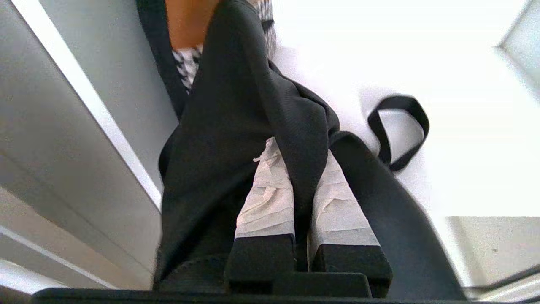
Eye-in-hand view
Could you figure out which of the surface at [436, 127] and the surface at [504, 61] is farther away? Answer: the surface at [504, 61]
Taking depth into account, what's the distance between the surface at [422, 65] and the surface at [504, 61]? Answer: 19.4 centimetres
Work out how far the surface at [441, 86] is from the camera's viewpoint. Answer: 66.6 centimetres
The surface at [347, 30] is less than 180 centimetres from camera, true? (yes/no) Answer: yes
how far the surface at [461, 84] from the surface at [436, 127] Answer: 18.5 centimetres
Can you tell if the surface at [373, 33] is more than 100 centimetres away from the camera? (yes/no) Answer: no
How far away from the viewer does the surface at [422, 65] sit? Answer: 71.7 centimetres
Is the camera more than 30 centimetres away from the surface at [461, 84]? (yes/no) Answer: yes
